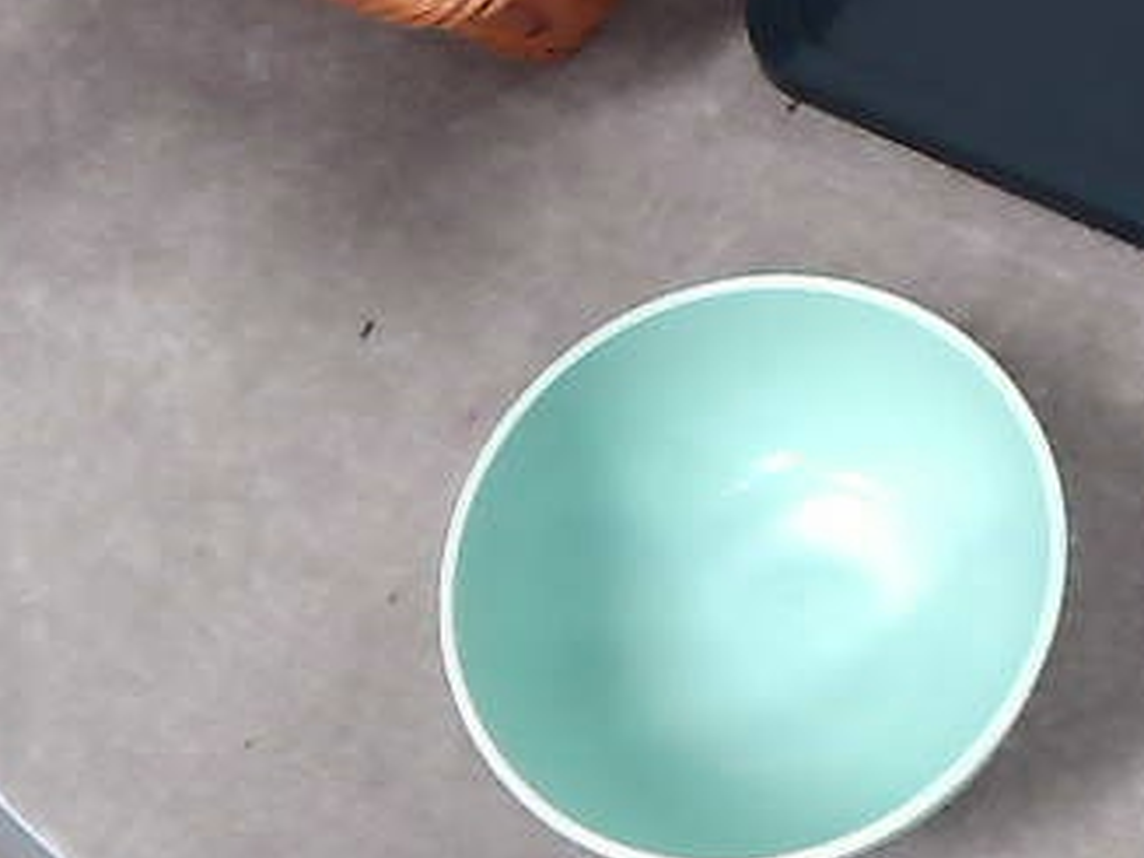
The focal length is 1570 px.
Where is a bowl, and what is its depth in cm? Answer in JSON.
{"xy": [757, 551], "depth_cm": 34.9}
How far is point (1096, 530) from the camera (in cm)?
33.1
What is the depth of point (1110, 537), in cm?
33.0
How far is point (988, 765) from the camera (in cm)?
32.3
